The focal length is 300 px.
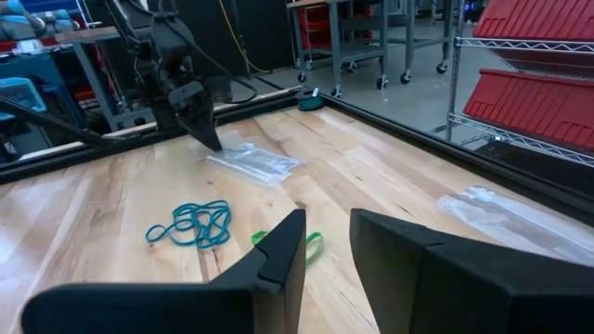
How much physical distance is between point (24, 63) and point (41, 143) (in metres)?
0.59

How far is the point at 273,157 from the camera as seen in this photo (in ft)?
1.71

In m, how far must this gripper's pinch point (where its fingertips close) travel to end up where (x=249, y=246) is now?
0.24

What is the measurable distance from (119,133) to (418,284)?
821mm

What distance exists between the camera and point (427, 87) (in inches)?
121.18

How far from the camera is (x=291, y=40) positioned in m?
4.33

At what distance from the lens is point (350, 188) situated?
404mm

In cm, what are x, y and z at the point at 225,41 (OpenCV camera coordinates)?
(-97.9, -171.7, 403.0)

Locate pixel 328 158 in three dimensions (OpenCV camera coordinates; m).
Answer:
(0.048, -0.017, 0.491)

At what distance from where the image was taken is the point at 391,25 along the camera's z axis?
3.29m

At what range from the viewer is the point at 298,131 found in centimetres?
61.3

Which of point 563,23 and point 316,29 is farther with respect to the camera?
point 316,29

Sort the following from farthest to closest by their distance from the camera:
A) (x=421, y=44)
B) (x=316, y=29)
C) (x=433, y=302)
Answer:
(x=316, y=29)
(x=421, y=44)
(x=433, y=302)

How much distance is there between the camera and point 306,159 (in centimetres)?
49.8

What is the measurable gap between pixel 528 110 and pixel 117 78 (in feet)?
9.73

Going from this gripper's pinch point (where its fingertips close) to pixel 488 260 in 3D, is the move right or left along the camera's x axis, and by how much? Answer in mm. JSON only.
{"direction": "right", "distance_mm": 23}

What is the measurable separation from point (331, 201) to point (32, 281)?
354 mm

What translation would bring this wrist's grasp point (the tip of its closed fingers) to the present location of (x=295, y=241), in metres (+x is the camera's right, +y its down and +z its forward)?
(-0.011, 0.000, -0.033)

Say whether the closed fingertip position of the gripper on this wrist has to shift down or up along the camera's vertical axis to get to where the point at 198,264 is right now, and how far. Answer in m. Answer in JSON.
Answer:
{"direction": "down", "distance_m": 0.084}

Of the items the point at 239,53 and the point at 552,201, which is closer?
the point at 552,201

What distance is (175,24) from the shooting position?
0.48m

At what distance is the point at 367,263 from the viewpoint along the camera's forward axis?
89 millimetres

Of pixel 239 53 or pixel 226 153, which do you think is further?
pixel 239 53

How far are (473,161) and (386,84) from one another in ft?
10.37

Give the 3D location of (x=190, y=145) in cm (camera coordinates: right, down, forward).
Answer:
(-22.6, -4.9, 62.9)

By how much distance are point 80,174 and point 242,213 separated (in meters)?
0.40

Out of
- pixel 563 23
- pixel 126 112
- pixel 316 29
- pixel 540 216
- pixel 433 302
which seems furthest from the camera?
pixel 316 29
